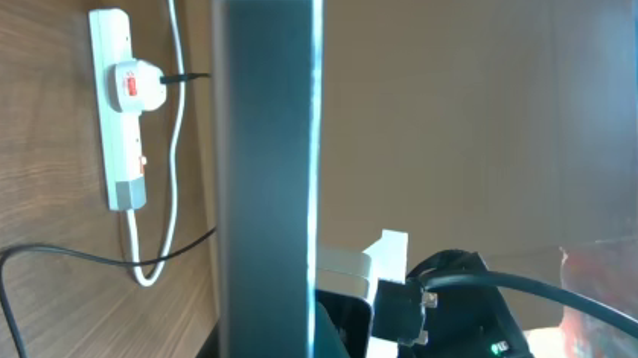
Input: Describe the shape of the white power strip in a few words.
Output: long, narrow rectangle
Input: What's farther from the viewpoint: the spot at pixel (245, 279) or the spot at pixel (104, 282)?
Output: the spot at pixel (104, 282)
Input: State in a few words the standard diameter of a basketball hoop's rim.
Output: 18 inches (about 46 cm)
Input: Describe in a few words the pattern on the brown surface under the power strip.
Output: wood grain
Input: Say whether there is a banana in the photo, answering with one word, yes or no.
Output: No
